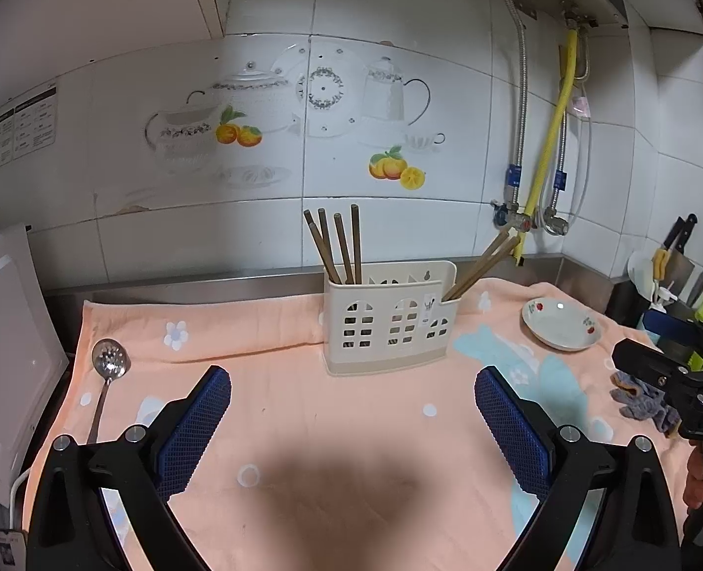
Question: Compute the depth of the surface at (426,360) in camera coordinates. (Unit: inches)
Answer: 17.7 inches

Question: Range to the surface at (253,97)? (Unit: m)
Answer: 0.340 metres

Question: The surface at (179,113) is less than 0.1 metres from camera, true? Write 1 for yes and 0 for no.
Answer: 0

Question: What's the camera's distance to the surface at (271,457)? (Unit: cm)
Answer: 28.3 centimetres

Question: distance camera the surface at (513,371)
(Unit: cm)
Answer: 42.9 centimetres

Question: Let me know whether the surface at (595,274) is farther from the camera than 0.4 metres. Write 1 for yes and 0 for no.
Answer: 1

